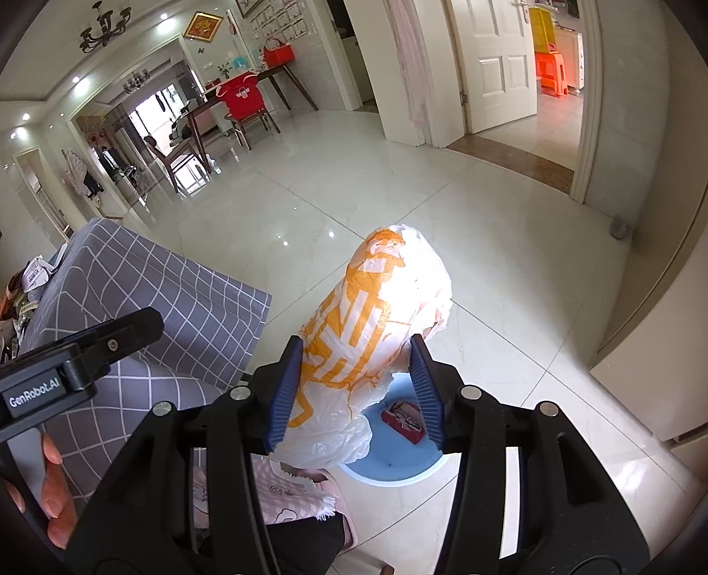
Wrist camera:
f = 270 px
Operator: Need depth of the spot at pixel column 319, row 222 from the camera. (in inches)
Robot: 48.0in
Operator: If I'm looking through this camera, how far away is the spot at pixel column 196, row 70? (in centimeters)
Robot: 267.0cm
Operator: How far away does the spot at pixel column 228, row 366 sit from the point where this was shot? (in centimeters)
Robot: 40.9cm
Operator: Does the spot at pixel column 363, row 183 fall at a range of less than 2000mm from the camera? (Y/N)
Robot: Y
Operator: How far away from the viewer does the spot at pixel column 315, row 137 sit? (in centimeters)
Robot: 202.3cm
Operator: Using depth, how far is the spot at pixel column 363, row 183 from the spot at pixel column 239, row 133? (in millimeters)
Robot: 2119mm
